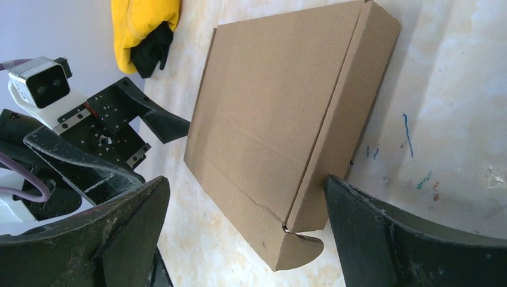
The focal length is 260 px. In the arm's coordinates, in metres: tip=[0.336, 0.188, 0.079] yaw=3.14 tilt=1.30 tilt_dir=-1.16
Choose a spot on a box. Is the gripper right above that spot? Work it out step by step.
Box: at (296, 64)
Going straight down, the gripper lands at: (276, 182)
Error right in the picture ≈ 0.022 m
Error up in the picture ≈ 0.071 m
Picture right, in the arm's axes = (cos(yaw), sin(yaw)) = (cos(3.14), sin(3.14)) = (-1.000, 0.002)
Picture up, in the arm's axes = (-sin(yaw), cos(yaw)) = (-0.002, -1.000)
Move = error right · picture right + error up · picture up = 0.022 · (-1.000, 0.002) + 0.071 · (-0.002, -1.000) = (-0.022, -0.071) m
Target = tip + move = (0.336, 0.188) + (-0.022, -0.071) = (0.314, 0.117) m
Length of the move = √((-0.022)² + (-0.071)²) = 0.074 m
Lined up (within 0.02 m)? 0.074 ≥ 0.02, so no
